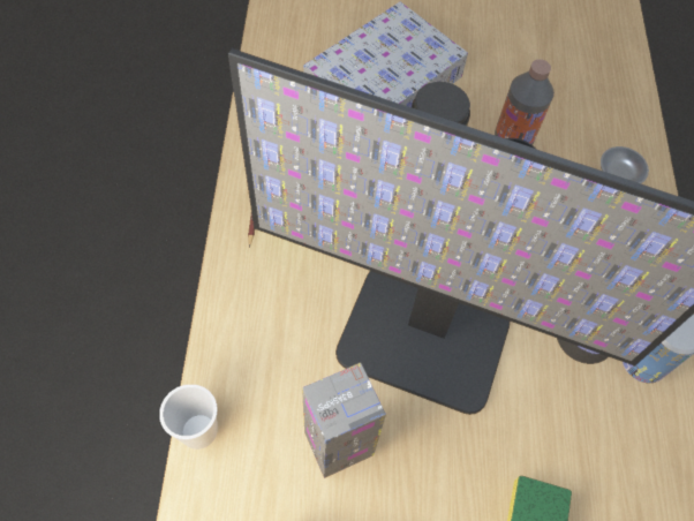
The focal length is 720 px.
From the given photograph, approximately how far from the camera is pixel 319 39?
1287 millimetres

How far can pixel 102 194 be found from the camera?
6.028ft

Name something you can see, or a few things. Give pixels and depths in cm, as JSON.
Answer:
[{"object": "cup", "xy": [190, 416], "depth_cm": 94.6}, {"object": "bowl", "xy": [625, 164], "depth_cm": 117.6}]

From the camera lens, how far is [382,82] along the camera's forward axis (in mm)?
1165

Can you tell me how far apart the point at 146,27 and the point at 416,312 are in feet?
5.021

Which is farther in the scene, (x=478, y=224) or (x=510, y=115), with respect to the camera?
(x=510, y=115)

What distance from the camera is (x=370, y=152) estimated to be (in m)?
0.694

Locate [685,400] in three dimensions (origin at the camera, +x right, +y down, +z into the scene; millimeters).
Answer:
(474, 196, 989)

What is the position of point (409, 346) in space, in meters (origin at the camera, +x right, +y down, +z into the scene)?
(0.088, 0.120, 1.002)

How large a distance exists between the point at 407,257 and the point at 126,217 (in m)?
1.157

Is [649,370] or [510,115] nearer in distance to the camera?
[649,370]

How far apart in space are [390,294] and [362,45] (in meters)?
0.443

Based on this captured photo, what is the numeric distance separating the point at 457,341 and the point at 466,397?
0.081 m

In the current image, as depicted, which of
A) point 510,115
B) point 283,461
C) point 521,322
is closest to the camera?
point 521,322

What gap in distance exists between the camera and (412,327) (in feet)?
3.332

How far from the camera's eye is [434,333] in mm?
1008

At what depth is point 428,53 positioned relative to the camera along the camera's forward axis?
47.23 inches

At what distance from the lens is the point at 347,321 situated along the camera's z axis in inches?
40.11
